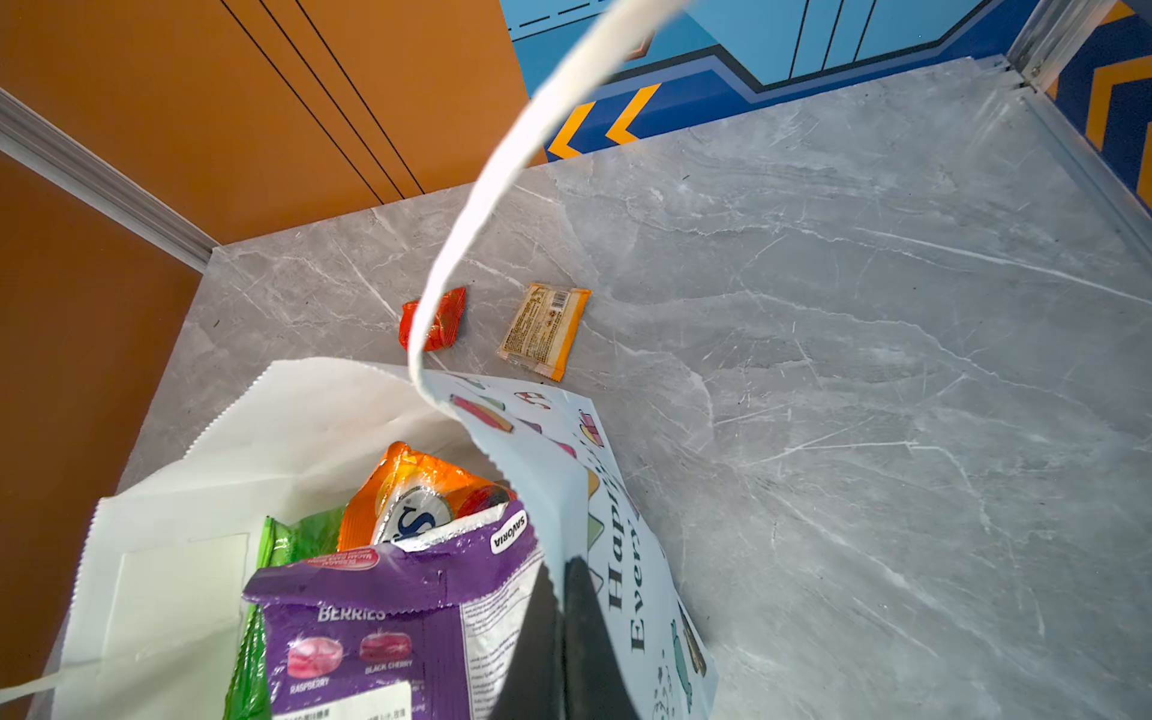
Can you tell me if the labelled orange packet located at [545, 330] is too wide for a gripper that opens to 10 cm?
A. Yes
B. No
B.
Considering only the image's vertical axis, to reach the purple packet located at [375, 629], which way does the labelled orange packet located at [545, 330] need to move?
A. up
B. down
B.
would the labelled orange packet located at [545, 330] travel farther from the camera or closer to it on its way to the purple packet located at [375, 629]?
A. closer
B. farther
A.
Left or right: in which direction does the purple packet located at [375, 629] need to move to be horizontally centred, with the camera kept still?
A. left
B. right
B.
